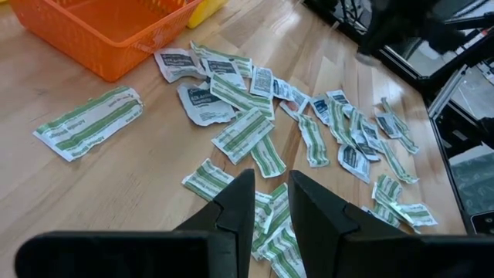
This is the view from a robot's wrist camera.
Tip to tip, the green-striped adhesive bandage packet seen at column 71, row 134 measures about 8.2 cm.
